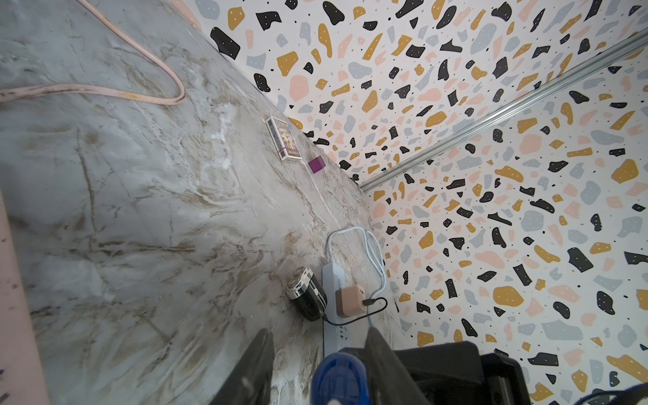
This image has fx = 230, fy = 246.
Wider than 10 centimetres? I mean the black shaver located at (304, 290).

No.

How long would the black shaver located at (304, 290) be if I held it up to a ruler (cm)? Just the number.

7.4

